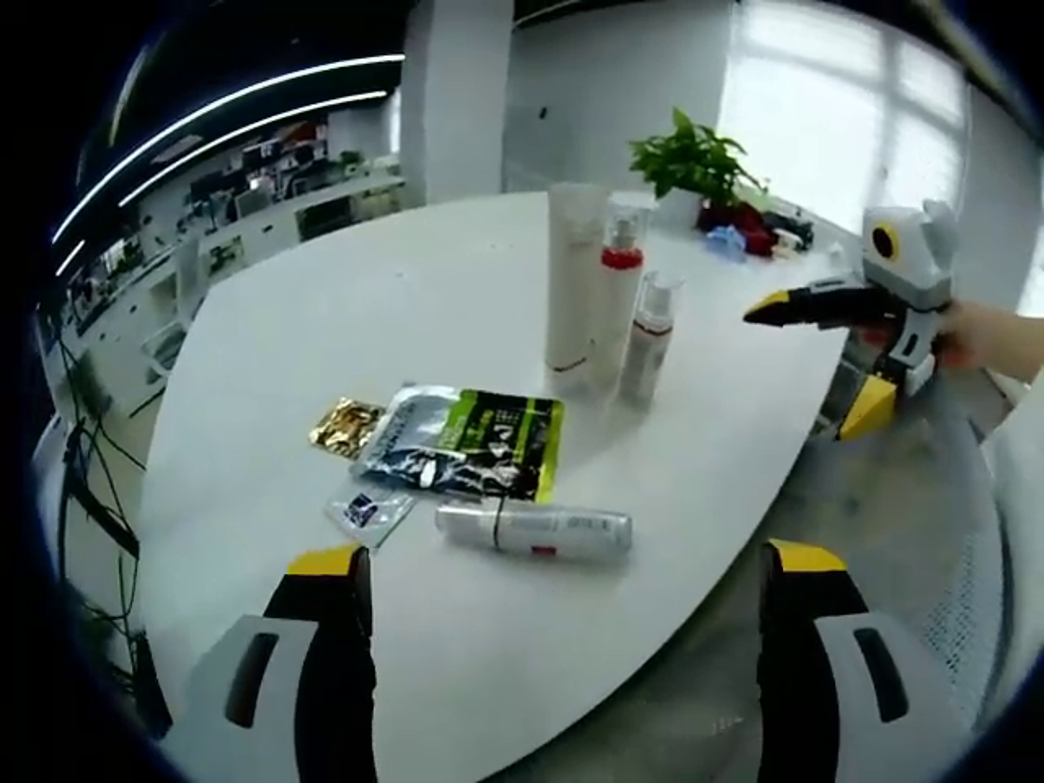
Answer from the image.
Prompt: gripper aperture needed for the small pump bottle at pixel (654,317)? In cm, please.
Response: Approximately 3.4cm.

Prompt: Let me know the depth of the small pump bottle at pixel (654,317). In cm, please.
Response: Approximately 25.8cm.

